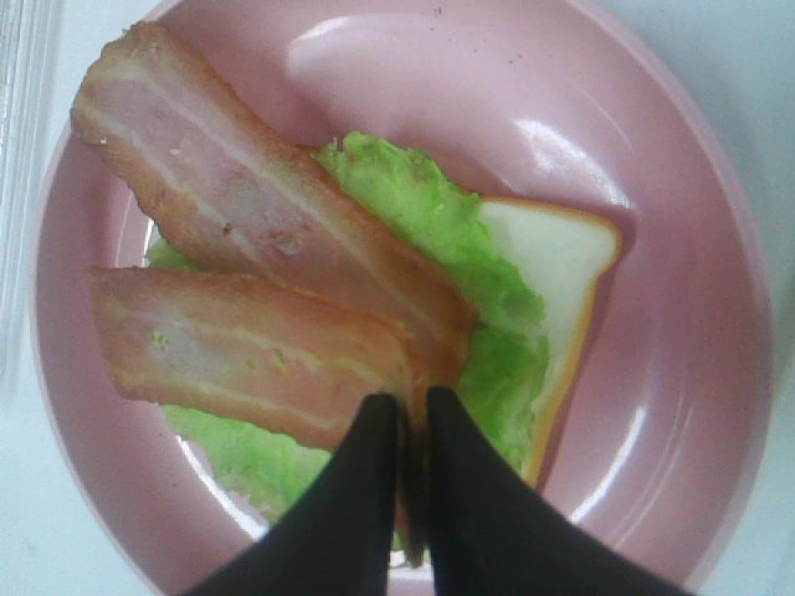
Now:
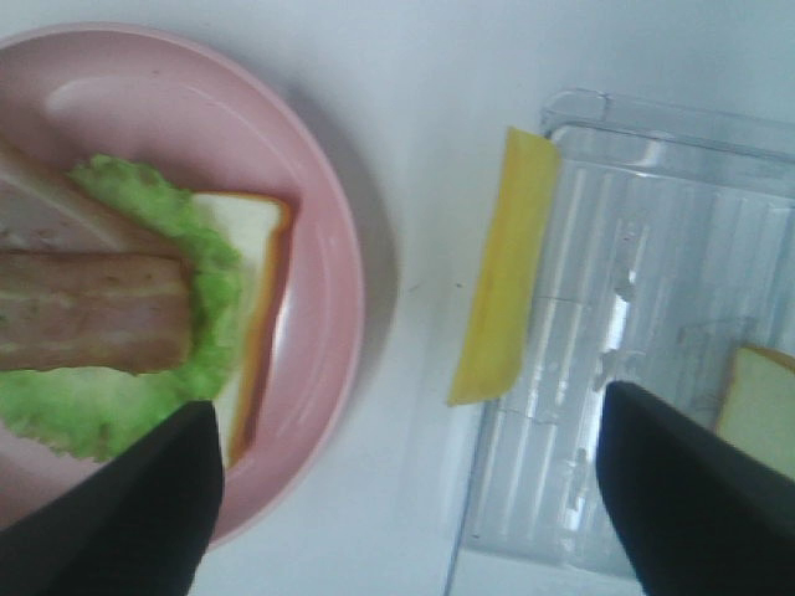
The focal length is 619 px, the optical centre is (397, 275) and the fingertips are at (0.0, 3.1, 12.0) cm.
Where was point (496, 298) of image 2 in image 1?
out of view
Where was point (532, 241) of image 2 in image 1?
out of view
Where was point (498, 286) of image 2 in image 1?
out of view
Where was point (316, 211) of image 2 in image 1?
[663, 242]
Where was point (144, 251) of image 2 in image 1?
[409, 285]
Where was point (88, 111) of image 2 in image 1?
[343, 68]
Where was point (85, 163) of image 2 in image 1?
[337, 143]
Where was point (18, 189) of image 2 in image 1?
[252, 173]
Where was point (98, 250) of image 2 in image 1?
[346, 270]
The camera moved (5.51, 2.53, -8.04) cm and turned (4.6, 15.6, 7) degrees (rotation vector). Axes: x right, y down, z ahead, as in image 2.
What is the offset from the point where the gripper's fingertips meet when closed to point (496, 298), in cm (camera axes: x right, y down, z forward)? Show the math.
Match in image 1: out of view, so can't triangulate
Depth by eye ≈ 19.0 cm
Right of the camera = (x - centre x) * depth / focal length = (496 - 397) * 19.0 / 619 = 3.0 cm
Down from the camera = (y - centre y) * depth / focal length = (298 - 275) * 19.0 / 619 = 0.7 cm
From the fingertips = (right, down, depth) - fingertips = (3.0, 0.7, 19.0) - (0.0, 3.1, 12.0) = (3.0, -2.4, 7.0) cm
If I closed now, would that point be between the fingertips? no
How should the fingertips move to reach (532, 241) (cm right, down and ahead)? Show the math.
Match in image 1: out of view, so can't triangulate
Depth by eye ≈ 20.1 cm
Right of the camera = (x - centre x) * depth / focal length = (532 - 397) * 20.1 / 619 = 4.4 cm
Down from the camera = (y - centre y) * depth / focal length = (241 - 275) * 20.1 / 619 = -1.1 cm
From the fingertips = (right, down, depth) - fingertips = (4.4, -1.1, 20.1) - (0.0, 3.1, 12.0) = (4.4, -4.2, 8.1) cm
If I closed now, would that point be between the fingertips? no
